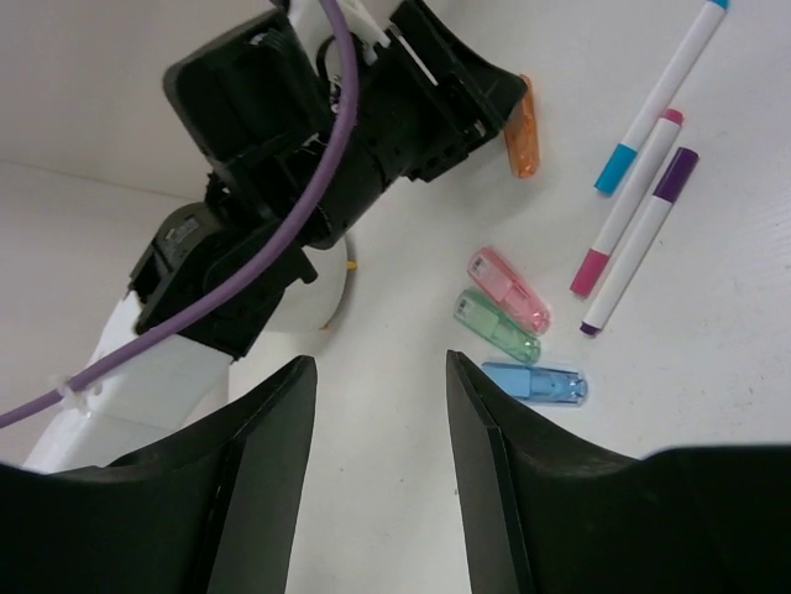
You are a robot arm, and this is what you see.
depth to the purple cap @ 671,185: 11.0 inches
